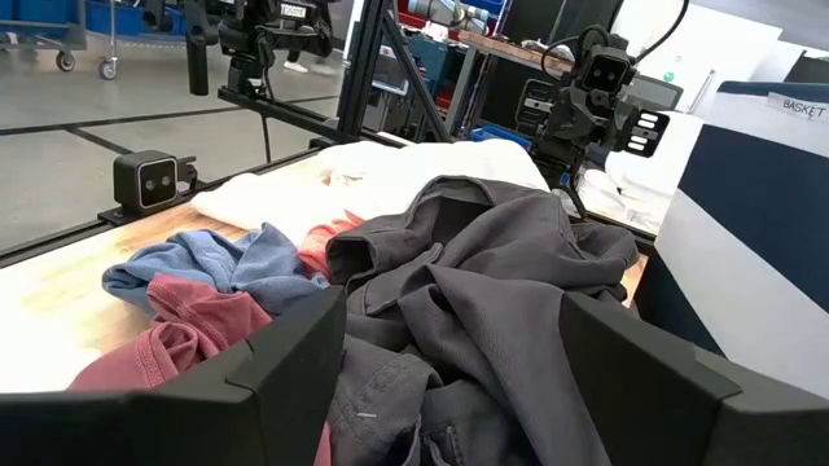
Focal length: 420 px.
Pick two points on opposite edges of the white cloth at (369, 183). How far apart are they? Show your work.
True size ≈ 36.7 cm
Endpoints: (215, 218), (522, 150)
Apparent size = √((522 − 215)² + (218 − 150)²) = 314 px
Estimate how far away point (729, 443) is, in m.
0.06
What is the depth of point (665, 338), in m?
0.08
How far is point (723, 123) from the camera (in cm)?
36.8
